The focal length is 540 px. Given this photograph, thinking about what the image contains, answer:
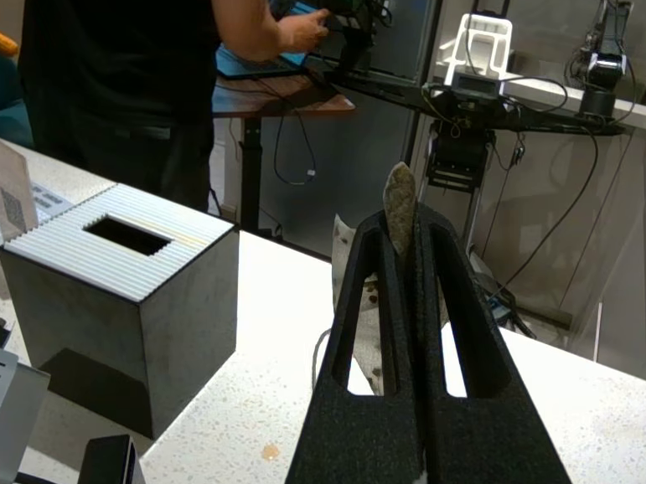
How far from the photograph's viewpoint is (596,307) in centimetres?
133.3

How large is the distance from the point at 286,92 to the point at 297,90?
3.2 centimetres

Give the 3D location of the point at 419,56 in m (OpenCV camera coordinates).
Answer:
(0.284, -0.546, 1.586)

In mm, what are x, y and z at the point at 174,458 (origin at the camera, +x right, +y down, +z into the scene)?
(-124, 182, 458)

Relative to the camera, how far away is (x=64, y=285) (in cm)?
41.9

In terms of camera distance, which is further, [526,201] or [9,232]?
[526,201]

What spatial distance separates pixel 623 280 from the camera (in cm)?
112.9

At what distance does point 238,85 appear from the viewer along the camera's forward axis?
4.737 feet

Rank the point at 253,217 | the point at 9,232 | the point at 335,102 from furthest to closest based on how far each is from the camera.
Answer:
the point at 253,217 > the point at 335,102 > the point at 9,232

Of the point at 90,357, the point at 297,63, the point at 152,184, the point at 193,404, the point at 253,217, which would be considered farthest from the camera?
the point at 253,217

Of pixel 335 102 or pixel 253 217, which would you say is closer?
pixel 335 102

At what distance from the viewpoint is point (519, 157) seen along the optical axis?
1506 mm

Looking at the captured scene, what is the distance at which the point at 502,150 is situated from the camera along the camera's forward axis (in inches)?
60.78

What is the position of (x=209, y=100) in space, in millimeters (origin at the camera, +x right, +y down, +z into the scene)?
(-215, -269, 1050)

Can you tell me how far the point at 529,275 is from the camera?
1.69 m

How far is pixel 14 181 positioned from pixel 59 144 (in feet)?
1.66

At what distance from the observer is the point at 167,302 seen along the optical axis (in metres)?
0.42

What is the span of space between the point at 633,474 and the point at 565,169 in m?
1.16

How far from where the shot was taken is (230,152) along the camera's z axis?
6.134ft

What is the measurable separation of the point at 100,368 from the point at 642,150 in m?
1.40

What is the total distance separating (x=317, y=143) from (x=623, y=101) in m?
0.91

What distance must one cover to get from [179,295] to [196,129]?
0.66 m
